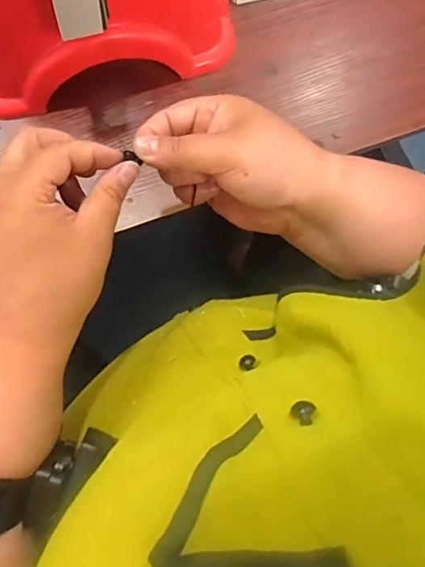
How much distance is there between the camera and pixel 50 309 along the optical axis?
26.1cm

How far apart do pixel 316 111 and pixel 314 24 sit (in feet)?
0.337

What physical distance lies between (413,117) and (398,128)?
1.7 cm

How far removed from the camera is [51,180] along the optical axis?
252 mm

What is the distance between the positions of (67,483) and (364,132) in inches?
15.28

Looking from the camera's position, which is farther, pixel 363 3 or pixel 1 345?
pixel 363 3

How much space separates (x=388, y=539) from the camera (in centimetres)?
18.2

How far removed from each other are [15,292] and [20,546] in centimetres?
13.5

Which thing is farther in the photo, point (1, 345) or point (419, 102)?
point (419, 102)

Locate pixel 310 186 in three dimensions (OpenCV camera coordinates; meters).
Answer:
(0.057, -0.058, 0.294)

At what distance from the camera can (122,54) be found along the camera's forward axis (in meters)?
0.412

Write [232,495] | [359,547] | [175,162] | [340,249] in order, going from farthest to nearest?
1. [340,249]
2. [175,162]
3. [232,495]
4. [359,547]

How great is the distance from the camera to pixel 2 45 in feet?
1.250

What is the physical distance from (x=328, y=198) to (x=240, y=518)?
176 mm

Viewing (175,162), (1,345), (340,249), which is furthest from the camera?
(340,249)

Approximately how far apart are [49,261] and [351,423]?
15.7 centimetres

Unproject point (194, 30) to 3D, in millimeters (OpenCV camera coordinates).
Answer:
(-15, -232, 432)

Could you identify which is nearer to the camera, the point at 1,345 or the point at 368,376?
the point at 368,376

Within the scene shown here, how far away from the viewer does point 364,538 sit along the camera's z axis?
0.184 metres

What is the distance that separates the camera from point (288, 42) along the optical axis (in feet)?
1.596

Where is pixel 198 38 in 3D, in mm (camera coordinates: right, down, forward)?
(-12, -229, 442)

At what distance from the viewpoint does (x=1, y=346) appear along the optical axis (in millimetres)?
253

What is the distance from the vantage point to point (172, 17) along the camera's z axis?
0.405 meters
